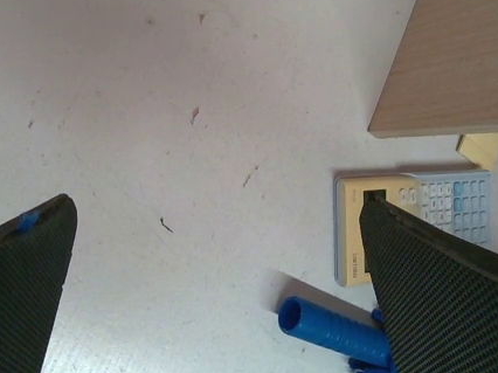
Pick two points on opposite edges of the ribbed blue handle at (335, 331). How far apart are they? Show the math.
Real size ≈ 2.3 cm
Opposite edges: (329, 348), (342, 315)
Apparent size = √((342 - 329)² + (348 - 315)²) = 35 px
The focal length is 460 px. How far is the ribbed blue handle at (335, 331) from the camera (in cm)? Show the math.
Distance from the camera = focal length · real size / apparent size = 460 · 2.3 / 35 = 30.2 cm
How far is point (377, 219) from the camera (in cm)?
13.6
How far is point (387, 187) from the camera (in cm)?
34.2
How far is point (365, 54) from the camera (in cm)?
35.3
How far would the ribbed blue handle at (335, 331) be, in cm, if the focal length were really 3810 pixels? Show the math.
Distance from the camera = focal length · real size / apparent size = 3810 · 2.3 / 35 = 250.4 cm
